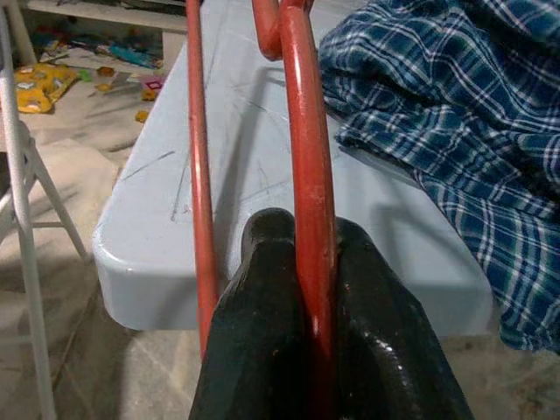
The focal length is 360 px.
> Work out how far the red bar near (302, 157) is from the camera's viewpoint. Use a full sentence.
From the look of it, the red bar near (302, 157) is 7.3cm from the camera.
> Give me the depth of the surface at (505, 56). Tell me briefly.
The surface at (505, 56) appears at a camera distance of 19.6cm.
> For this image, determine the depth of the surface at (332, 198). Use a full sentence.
Looking through the camera, the surface at (332, 198) is about 7.2cm away.
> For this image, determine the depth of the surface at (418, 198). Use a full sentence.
The camera sees the surface at (418, 198) at a depth of 20.0cm.
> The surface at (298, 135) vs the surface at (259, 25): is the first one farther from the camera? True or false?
false
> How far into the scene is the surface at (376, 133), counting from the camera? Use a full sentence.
From where the picture was taken, the surface at (376, 133) is about 21.9cm away.
